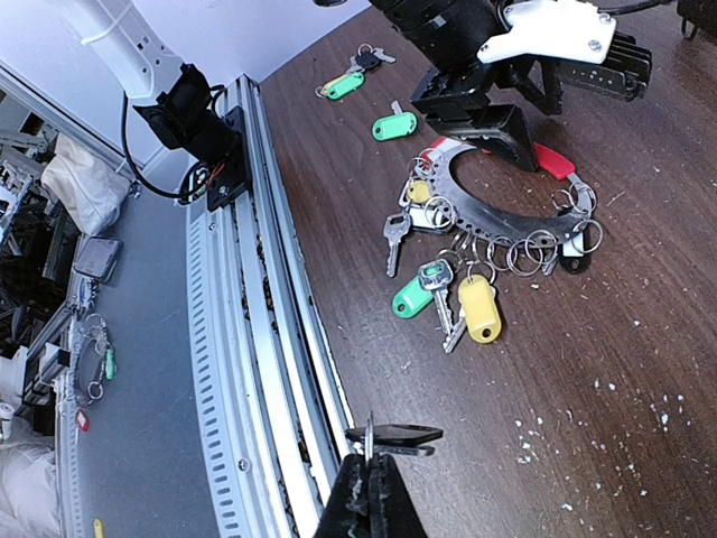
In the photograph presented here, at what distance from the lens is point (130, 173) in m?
0.65

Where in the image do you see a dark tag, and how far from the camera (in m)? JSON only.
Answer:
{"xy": [409, 434], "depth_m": 0.099}

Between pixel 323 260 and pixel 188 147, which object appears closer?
pixel 323 260

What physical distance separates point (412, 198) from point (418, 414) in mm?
166

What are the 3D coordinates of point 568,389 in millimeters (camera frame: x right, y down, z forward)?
(122, 74, 197)

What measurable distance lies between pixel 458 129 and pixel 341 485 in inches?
8.62

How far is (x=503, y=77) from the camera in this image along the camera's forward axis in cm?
20.1

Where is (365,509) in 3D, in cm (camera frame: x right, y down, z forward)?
(0.0, 5.0, 6.7)

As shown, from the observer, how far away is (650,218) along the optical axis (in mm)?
206

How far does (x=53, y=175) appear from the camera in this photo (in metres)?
0.54

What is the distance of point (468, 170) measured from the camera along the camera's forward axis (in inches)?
11.60

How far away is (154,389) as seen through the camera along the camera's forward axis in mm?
376

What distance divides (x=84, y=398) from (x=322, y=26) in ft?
2.34

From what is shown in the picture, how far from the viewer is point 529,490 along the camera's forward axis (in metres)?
0.18

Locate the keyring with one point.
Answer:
[493,213]

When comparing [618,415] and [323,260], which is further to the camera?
[323,260]

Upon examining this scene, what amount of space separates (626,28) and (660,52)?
49mm

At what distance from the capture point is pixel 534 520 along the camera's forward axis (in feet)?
0.56

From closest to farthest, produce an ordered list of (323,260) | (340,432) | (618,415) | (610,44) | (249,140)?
(610,44), (618,415), (340,432), (323,260), (249,140)
